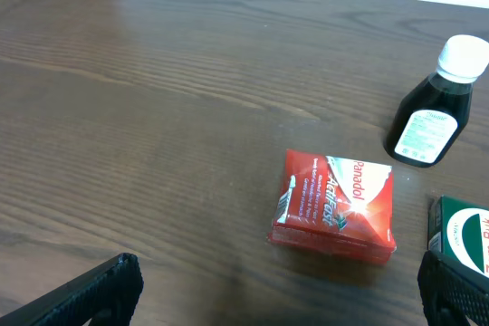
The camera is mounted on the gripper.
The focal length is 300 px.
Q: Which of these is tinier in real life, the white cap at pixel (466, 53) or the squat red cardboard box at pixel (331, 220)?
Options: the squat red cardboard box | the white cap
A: the white cap
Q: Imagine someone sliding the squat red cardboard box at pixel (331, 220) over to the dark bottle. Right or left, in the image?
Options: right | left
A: right
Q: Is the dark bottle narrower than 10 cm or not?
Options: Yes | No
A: Yes
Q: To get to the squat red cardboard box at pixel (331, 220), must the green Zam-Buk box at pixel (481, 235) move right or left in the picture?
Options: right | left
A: left
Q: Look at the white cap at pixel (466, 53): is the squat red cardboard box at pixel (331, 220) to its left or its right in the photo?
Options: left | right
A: left
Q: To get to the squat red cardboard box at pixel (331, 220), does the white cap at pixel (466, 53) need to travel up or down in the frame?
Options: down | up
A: down
